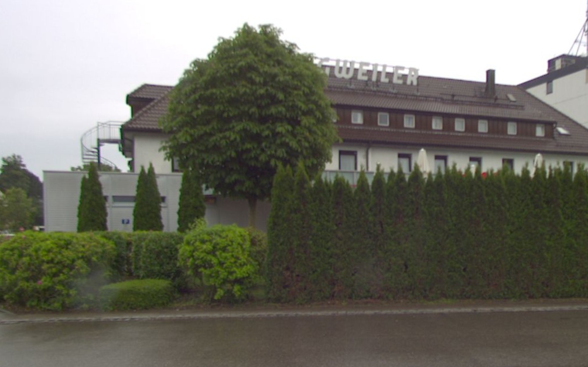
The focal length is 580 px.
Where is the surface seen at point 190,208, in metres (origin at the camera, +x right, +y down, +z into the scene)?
(-4.25, 1.04, 25.03)

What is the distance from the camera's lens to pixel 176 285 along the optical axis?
14296 mm

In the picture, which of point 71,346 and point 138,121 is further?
point 138,121

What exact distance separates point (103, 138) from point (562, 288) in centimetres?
2968

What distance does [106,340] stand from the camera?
41.1ft

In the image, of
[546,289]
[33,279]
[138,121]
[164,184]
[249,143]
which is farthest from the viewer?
[138,121]

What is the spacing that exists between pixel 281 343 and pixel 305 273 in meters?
1.55

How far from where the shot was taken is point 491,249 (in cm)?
1241

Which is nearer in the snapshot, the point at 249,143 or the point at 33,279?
the point at 33,279

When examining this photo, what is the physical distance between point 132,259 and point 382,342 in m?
8.75

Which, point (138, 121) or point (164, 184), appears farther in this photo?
point (138, 121)

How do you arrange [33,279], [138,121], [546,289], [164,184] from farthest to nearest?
[138,121] → [164,184] → [33,279] → [546,289]

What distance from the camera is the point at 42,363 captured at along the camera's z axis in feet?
41.0

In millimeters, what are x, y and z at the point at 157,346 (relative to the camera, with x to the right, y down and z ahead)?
(-3182, 3745, 13956)

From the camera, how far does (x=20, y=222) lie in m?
45.0

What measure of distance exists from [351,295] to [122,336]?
487cm

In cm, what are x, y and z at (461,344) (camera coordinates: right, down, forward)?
(365, 340, 1217)

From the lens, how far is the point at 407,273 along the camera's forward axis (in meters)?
12.7

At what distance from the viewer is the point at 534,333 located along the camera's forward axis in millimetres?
12104

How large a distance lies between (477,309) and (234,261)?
520 cm

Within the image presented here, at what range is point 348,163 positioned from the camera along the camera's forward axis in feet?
118

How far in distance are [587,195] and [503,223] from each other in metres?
2.01

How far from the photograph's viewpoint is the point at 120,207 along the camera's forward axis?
27158mm
